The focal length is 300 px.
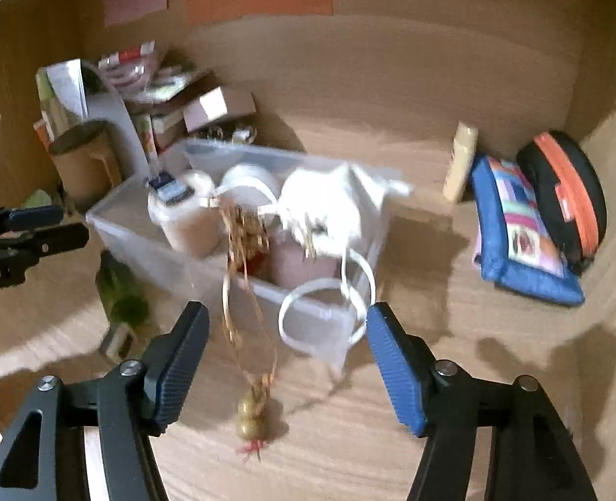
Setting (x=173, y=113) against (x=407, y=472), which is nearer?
(x=407, y=472)

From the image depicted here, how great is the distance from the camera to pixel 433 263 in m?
0.284

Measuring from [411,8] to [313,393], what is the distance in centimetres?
38.5

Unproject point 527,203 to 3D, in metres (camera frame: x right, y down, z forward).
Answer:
(0.224, -0.043, 0.243)

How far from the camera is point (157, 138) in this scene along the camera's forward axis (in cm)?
33.6

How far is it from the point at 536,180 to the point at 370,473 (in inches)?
11.58

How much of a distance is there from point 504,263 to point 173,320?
284mm

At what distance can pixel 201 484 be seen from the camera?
0.478 feet

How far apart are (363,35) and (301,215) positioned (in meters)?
0.242

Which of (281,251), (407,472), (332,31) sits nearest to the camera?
(407,472)

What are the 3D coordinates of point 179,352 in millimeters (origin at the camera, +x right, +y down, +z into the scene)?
(-37, 31, 80)

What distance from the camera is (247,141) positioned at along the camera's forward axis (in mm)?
358

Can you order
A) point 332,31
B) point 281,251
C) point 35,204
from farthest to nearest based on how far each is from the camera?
point 35,204 → point 332,31 → point 281,251

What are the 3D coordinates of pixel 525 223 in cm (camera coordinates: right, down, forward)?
(20.2, -2.1, 22.6)

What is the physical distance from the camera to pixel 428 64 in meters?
0.280

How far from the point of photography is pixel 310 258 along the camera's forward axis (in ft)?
0.754

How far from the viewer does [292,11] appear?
0.277 meters

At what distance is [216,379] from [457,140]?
0.340 meters

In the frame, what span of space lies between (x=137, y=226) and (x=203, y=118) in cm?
15.8

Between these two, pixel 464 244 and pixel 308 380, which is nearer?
pixel 308 380

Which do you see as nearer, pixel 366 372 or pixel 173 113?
pixel 366 372

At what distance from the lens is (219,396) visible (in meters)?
0.194

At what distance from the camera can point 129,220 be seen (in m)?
0.277
